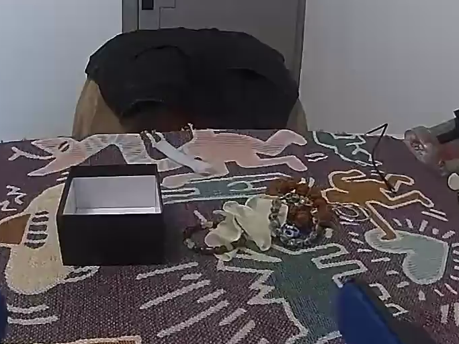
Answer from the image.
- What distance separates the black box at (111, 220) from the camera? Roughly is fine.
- Looks like 39 centimeters.
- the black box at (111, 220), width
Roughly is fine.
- I'd say 10 centimeters.
